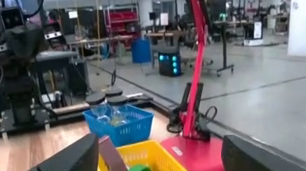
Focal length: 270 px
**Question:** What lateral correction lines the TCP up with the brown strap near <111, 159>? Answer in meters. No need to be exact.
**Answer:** Left by 0.05 meters.

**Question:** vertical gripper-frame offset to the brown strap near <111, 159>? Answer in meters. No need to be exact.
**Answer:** Down by 0.18 meters.

